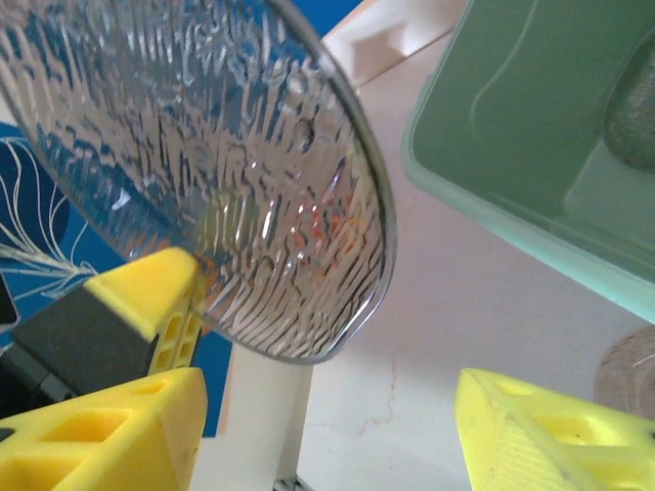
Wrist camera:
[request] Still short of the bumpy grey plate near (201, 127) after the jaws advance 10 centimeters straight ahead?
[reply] no
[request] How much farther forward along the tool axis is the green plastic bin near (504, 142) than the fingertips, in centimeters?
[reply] 27
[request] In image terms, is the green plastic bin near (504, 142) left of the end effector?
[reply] no
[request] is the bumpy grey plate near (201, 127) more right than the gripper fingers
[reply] no
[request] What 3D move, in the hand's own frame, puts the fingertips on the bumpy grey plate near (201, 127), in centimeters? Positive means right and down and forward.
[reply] [-4, -5, 6]
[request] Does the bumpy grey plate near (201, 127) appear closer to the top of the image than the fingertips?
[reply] yes
